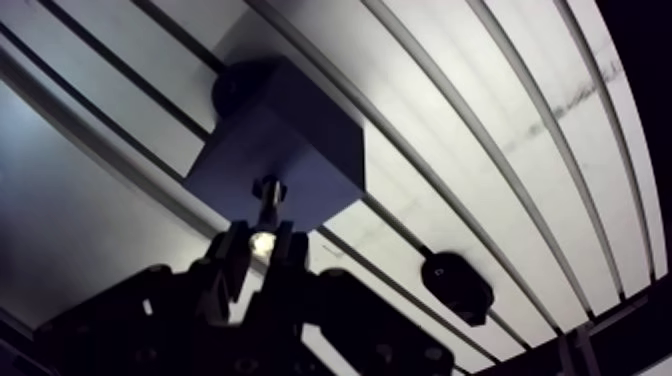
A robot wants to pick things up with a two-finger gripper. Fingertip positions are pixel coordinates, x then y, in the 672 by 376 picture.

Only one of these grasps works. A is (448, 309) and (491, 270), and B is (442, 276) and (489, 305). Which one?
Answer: A

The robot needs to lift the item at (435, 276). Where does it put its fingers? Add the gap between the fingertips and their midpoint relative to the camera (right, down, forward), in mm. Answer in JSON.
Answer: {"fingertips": [[431, 306], [504, 276]], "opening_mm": 81, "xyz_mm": [133, 92, 353]}

